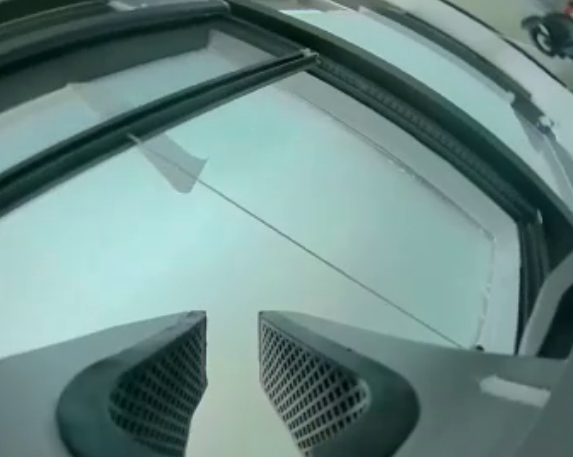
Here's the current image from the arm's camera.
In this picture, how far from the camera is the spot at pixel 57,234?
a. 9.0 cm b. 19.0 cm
b
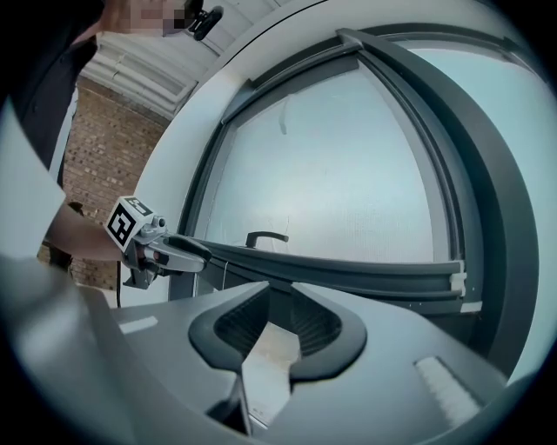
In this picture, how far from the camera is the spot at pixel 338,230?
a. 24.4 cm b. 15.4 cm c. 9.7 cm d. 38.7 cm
a
